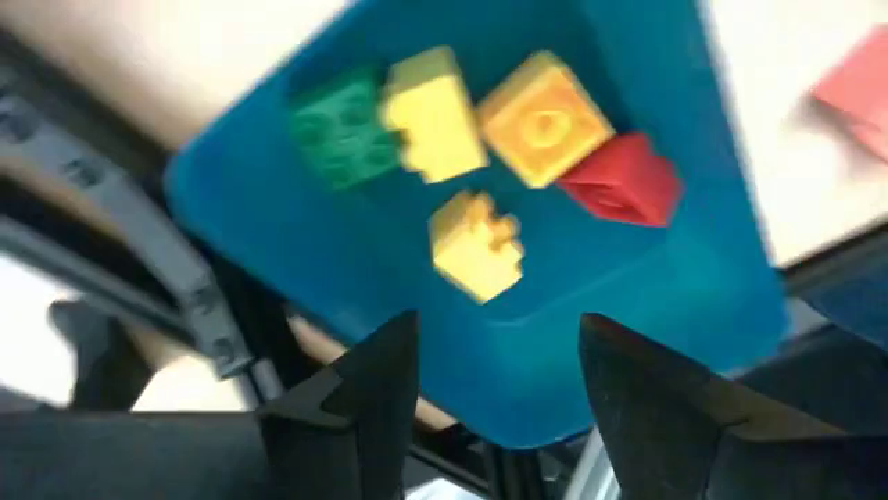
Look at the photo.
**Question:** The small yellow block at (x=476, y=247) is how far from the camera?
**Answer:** Depth: 17.0 centimetres.

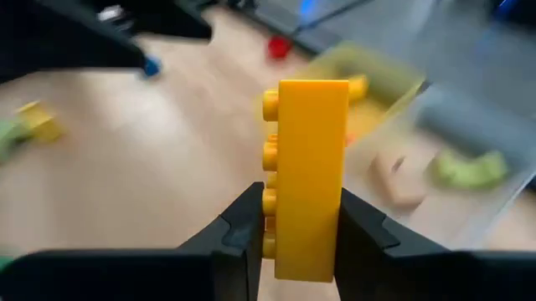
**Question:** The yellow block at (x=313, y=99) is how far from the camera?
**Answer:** Depth: 7.3 centimetres.

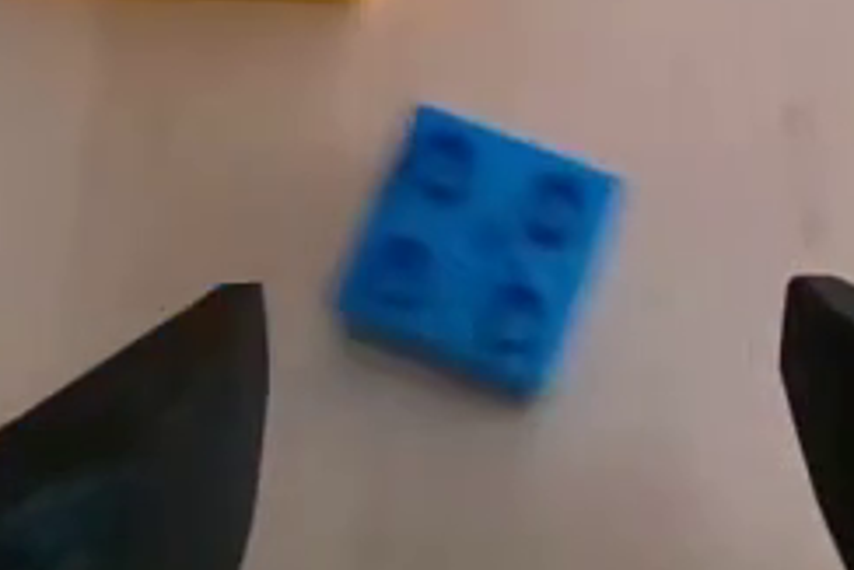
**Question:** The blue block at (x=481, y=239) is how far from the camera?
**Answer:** Depth: 15.4 centimetres.

